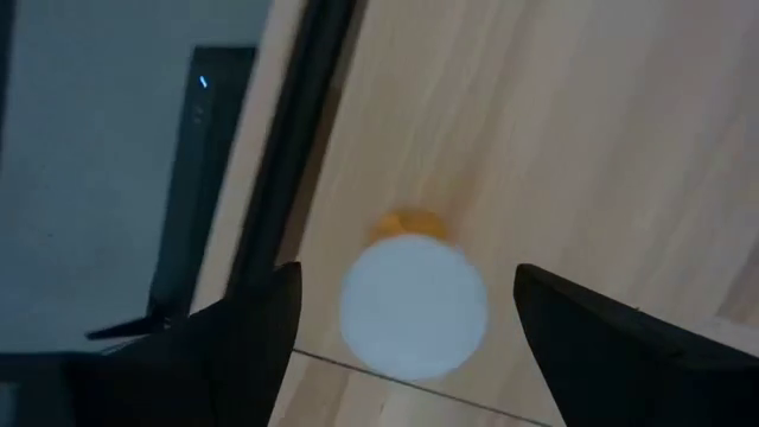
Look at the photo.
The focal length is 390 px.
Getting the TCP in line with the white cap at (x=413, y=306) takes 0.1 cm left and 0.9 cm down.
